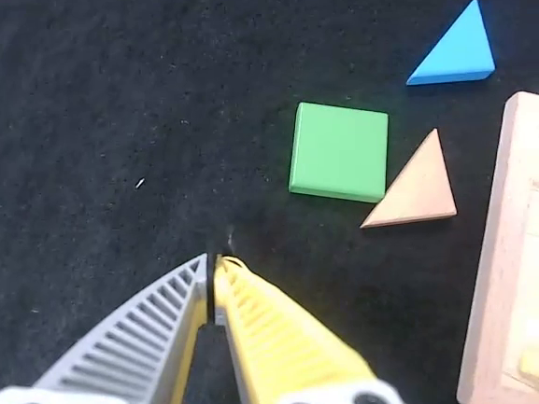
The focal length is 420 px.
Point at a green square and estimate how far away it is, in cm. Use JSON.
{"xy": [338, 151], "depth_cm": 15.9}
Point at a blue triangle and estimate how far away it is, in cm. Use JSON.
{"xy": [457, 52], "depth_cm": 17.0}
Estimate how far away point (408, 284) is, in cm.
15.6
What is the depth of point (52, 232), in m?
0.163
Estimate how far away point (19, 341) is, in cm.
15.3
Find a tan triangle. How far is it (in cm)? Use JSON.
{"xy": [416, 184], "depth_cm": 15.8}
